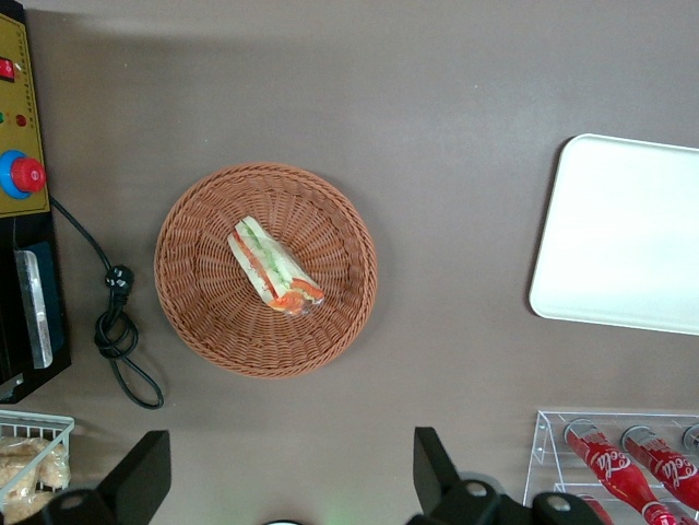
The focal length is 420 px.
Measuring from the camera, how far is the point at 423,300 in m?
0.626

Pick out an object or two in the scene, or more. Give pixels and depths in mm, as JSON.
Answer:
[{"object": "tray", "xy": [623, 234], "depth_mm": 606}, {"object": "basket", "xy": [197, 318], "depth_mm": 587}, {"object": "sandwich", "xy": [273, 266], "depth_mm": 503}]

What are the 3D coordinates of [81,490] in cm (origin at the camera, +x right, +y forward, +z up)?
(-6.7, 10.4, -5.5)

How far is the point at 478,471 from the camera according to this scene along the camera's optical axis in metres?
0.690

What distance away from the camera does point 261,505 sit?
0.696 meters

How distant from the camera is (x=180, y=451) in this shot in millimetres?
671

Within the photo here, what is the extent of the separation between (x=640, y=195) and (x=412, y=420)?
1.543 feet

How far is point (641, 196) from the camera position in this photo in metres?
0.595

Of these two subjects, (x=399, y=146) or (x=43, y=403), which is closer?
(x=399, y=146)

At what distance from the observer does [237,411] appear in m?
0.658

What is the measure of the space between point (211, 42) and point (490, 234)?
1.499 feet

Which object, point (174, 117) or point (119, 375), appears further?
point (119, 375)

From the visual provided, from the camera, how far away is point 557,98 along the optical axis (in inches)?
22.37

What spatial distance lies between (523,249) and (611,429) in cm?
33.8

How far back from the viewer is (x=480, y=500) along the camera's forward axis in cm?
10.0

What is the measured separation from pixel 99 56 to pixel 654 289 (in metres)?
0.839

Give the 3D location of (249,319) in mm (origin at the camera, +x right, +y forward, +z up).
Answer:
(-148, 611, -75)

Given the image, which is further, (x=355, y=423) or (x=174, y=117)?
(x=355, y=423)
